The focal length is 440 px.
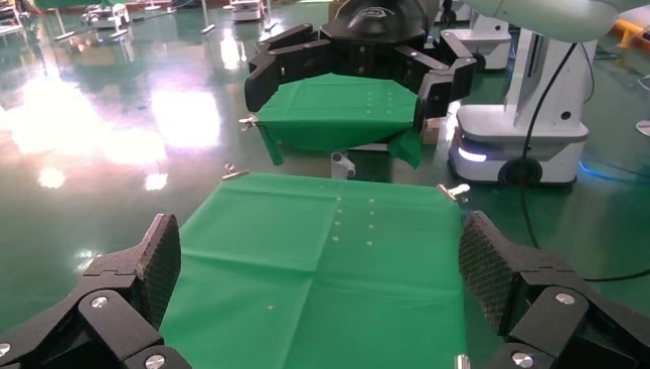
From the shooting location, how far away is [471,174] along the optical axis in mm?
1938

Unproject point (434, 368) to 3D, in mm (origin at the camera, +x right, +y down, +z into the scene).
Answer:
(162, 276, 657)

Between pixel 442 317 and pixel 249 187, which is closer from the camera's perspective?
pixel 442 317

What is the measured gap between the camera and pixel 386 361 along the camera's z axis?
0.663 m

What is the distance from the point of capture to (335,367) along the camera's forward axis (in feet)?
2.124

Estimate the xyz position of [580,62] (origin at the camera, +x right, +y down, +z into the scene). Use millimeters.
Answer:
(910, -437, 1659)

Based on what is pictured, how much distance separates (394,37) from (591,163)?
2.104 meters

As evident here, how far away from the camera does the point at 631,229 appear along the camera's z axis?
1.670 meters

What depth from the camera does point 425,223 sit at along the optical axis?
38.46 inches

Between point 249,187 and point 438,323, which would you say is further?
point 249,187

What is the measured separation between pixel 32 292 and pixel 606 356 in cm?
173.9

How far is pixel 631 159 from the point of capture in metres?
2.175

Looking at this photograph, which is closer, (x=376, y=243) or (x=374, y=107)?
(x=376, y=243)

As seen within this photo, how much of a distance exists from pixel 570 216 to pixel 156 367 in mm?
1898

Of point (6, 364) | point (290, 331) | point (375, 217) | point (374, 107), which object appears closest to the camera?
point (6, 364)

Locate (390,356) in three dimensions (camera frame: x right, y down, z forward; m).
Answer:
(0.100, 0.264, 0.671)

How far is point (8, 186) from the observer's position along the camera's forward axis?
200.1cm

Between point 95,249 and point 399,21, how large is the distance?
1.641m

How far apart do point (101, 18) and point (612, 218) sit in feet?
18.118

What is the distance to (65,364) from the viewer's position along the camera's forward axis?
9.4 centimetres

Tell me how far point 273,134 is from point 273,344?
0.857 metres

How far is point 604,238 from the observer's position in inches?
63.46

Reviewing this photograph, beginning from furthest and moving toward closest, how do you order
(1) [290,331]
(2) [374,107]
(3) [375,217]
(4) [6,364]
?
(2) [374,107]
(3) [375,217]
(1) [290,331]
(4) [6,364]
